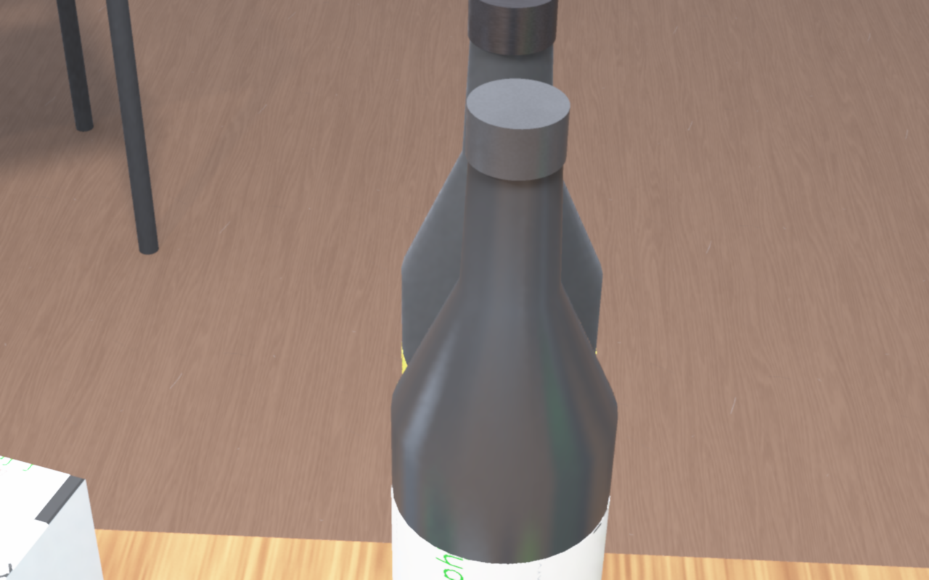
Comparing pixel [297, 102] and the bottle at pixel [505, 376], the smaller distance from the camera belongs to the bottle at pixel [505, 376].
The estimated depth of pixel [912, 42] from the camera is two hundred seventy-two centimetres.
Pixel [906, 448] lies at roughly one hundred eighty-two centimetres from the camera.
In this image, the depth of pixel [723, 143] is roughly two hundred forty-one centimetres.
The distance between the lens and pixel [509, 507] is forty-seven centimetres.
The distance from the camera to pixel [501, 405] is forty-six centimetres.
Pixel [895, 126] lies at roughly two hundred forty-seven centimetres from the camera.
